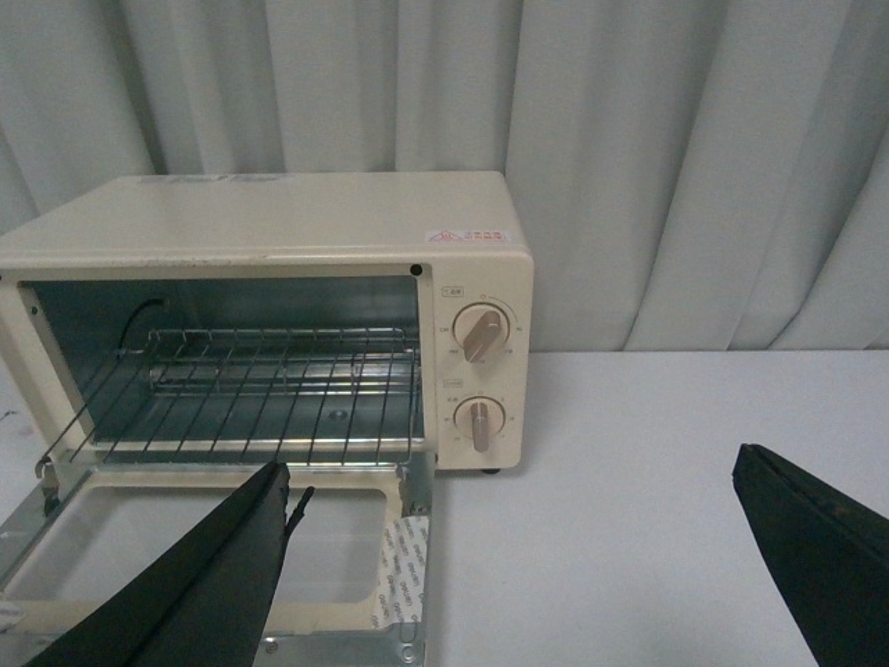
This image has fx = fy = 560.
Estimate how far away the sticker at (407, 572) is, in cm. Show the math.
Real size ≈ 2.9 cm
Edges: (378, 570), (424, 574)
Size in pixels = √((424 - 378)² + (574 - 570)²) = 46 px
Depth = focal length · real size / size in pixels = 560 · 2.9 / 46 = 35.3 cm
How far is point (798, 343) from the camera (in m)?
0.609
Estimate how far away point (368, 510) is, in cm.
42.5
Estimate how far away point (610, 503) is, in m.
0.432
